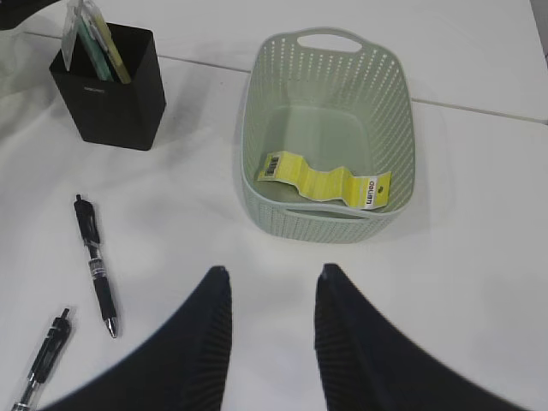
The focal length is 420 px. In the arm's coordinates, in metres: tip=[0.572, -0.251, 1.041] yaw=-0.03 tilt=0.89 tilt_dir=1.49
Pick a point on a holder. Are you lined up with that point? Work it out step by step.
Holder: at (107, 86)
Where the gripper would land if lowered vertically: (246, 356)
Offset right in the picture ≈ -0.130 m
Offset up in the picture ≈ 0.220 m
Picture right, in the arm's axes = (cos(yaw), sin(yaw)) = (cos(-0.03), sin(-0.03)) = (1.000, -0.030)
Picture up, in the arm's axes = (-sin(yaw), cos(yaw)) = (0.030, 1.000)
Move = offset right × picture right + offset up × picture up = -0.130 × (1.000, -0.030) + 0.220 × (0.030, 1.000) = (-0.123, 0.224) m
Target = tip + move = (0.572, -0.251) + (-0.123, 0.224) = (0.449, -0.027) m
Distance to move = √((-0.123)² + 0.224²) = 0.256 m
Lined up (within 0.02 m)? 0.256 ≥ 0.02, so no
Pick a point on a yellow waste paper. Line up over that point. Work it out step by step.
Yellow waste paper: at (325, 181)
Where the gripper would land if lowered vertically: (246, 356)
Offset right in the picture ≈ 0.081 m
Offset up in the picture ≈ 0.172 m
Picture right, in the arm's axes = (cos(yaw), sin(yaw)) = (cos(-0.03), sin(-0.03)) = (1.000, -0.030)
Picture up, in the arm's axes = (-sin(yaw), cos(yaw)) = (0.030, 1.000)
Move = offset right × picture right + offset up × picture up = 0.081 × (1.000, -0.030) + 0.172 × (0.030, 1.000) = (0.086, 0.170) m
Target = tip + move = (0.572, -0.251) + (0.086, 0.170) = (0.658, -0.081) m
Distance to move = √(0.086² + 0.170²) = 0.191 m
Already lined up (within 0.02 m)? 0.191 ≥ 0.02, so no
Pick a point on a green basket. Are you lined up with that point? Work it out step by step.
Green basket: at (390, 110)
Where the gripper would land if lowered vertically: (246, 356)
Offset right in the picture ≈ 0.146 m
Offset up in the picture ≈ 0.235 m
Picture right, in the arm's axes = (cos(yaw), sin(yaw)) = (cos(-0.03), sin(-0.03)) = (1.000, -0.030)
Picture up, in the arm's axes = (-sin(yaw), cos(yaw)) = (0.030, 1.000)
Move = offset right × picture right + offset up × picture up = 0.146 × (1.000, -0.030) + 0.235 × (0.030, 1.000) = (0.153, 0.231) m
Target = tip + move = (0.572, -0.251) + (0.153, 0.231) = (0.725, -0.020) m
Distance to move = √(0.153² + 0.231²) = 0.277 m
Lined up (within 0.02 m)? 0.277 ≥ 0.02, so no
